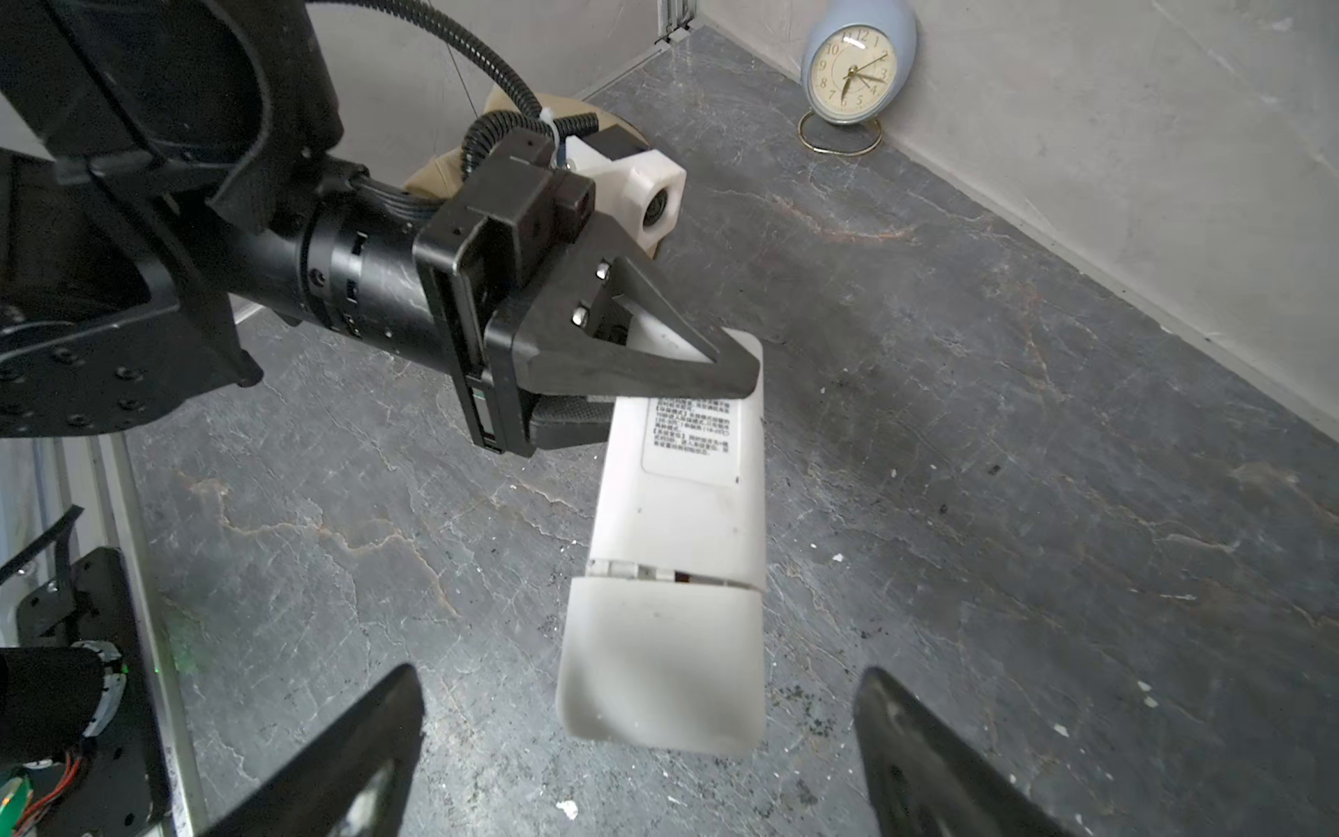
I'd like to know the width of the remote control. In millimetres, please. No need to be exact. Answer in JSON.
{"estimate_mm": 52}
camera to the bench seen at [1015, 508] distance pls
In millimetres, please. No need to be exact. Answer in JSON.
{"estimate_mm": 308}
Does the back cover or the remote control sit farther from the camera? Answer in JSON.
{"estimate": "remote control"}
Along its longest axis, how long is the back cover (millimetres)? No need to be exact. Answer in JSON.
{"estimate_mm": 52}
